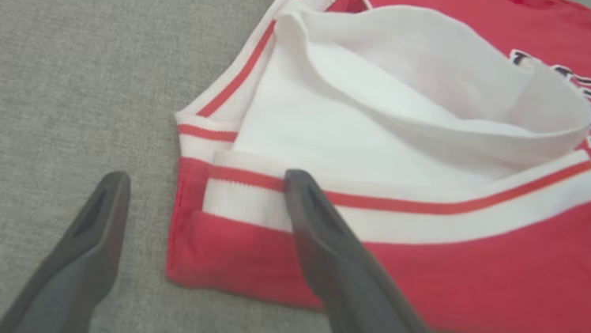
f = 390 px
Work out how far the surface at (x=46, y=208) is from the camera's viewpoint.
a: 17.8 centimeters
b: 10.0 centimeters
b

Work out how far the surface at (x=152, y=244) is from the camera's viewpoint.
a: 95.4 centimeters
b: 46.0 centimeters
c: 10.7 centimeters
d: 22.1 centimeters
c

Work out how far the surface at (x=114, y=242) is from the camera's viewpoint.
a: 11.8 centimeters
b: 7.8 centimeters
b

Work out how far the surface at (x=411, y=204) is from the camera's viewpoint.
a: 27.6 centimeters
b: 13.3 centimeters
b

